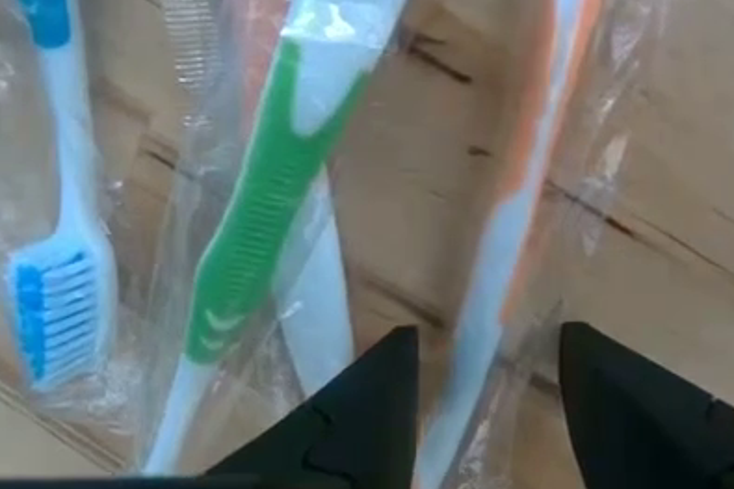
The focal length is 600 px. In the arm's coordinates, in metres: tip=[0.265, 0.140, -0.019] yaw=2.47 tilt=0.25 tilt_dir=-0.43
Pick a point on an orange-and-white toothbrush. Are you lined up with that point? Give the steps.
Orange-and-white toothbrush: pixel (510, 225)
Spot straight below the gripper: (501, 343)
Gap right in the image ≈ 0.002 m
Gap up in the image ≈ 0.027 m
Image right, in the arm's axes = (cos(yaw), sin(yaw)) = (cos(2.47), sin(2.47)) = (-0.783, 0.622)
Image up, in the arm's axes = (-sin(yaw), cos(yaw)) = (-0.622, -0.783)
Move = gap right × image right + gap up × image up = 0.002 × (-0.783, 0.622) + 0.027 × (-0.622, -0.783) = (-0.018, -0.020) m
Target = tip + move = (0.265, 0.140) + (-0.018, -0.020) = (0.247, 0.120) m
Distance to move = √((-0.018)² + (-0.020)²) = 0.027 m
Lined up (within 0.02 m)? 0.027 ≥ 0.02, so no
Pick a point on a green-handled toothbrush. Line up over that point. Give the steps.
Green-handled toothbrush: pixel (274, 203)
Spot straight below the gripper: (501, 343)
Gap right in the image ≈ -0.038 m
Gap up in the image ≈ 0.026 m
Image right, in the arm's axes = (cos(yaw), sin(yaw)) = (cos(2.47), sin(2.47)) = (-0.783, 0.622)
Image up, in the arm's axes = (-sin(yaw), cos(yaw)) = (-0.622, -0.783)
Move = gap right × image right + gap up × image up = -0.038 × (-0.783, 0.622) + 0.026 × (-0.622, -0.783) = (0.014, -0.044) m
Target = tip + move = (0.265, 0.140) + (0.014, -0.044) = (0.279, 0.096) m
Distance to move = √(0.014² + (-0.044)²) = 0.046 m
Lined up already (within 0.02 m)? 0.046 ≥ 0.02, so no
